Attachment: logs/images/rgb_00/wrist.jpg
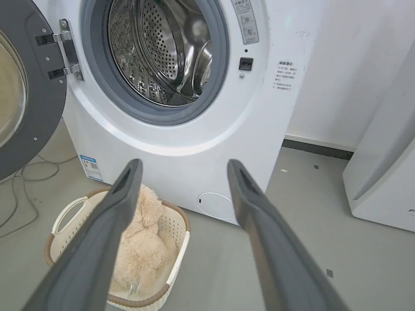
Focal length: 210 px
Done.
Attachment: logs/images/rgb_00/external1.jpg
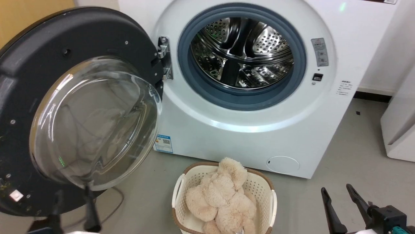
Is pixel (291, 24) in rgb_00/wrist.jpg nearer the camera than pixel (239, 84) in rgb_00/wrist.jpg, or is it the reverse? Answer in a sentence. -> Of pixel (291, 24) in rgb_00/wrist.jpg and pixel (239, 84) in rgb_00/wrist.jpg, the one in front from the camera's view is pixel (291, 24) in rgb_00/wrist.jpg.
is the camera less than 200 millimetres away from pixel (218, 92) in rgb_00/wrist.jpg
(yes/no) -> No
